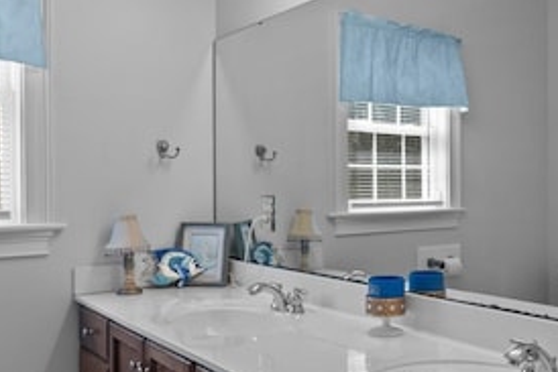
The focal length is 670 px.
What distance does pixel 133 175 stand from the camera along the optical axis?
2581 mm

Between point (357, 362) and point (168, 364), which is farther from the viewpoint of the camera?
point (168, 364)

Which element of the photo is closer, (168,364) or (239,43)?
(168,364)

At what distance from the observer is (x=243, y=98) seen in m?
2.59

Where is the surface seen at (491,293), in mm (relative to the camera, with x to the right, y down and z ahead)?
(513, 260, 1536)

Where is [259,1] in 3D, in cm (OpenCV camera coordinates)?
(-6, -67, 253)

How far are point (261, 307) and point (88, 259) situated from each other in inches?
28.3

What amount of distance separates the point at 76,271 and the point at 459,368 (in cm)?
158

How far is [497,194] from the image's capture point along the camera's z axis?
5.06ft

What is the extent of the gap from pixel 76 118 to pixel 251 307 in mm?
932

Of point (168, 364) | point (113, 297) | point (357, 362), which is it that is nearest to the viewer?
point (357, 362)

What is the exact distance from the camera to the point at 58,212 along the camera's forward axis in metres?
2.42

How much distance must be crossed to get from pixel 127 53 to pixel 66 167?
18.9 inches

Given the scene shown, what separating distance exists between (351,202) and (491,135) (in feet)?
1.90

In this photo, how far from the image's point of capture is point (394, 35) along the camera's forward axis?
6.21ft

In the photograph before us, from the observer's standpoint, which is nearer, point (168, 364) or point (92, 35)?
point (168, 364)

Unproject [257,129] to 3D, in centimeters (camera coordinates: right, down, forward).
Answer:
(-7, -20, 250)

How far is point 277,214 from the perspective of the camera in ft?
7.81

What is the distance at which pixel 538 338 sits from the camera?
1345 millimetres

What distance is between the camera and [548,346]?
131cm

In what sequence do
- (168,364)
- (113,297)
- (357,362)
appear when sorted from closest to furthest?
(357,362) → (168,364) → (113,297)

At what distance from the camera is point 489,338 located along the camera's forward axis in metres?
1.48

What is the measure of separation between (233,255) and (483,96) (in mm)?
1322
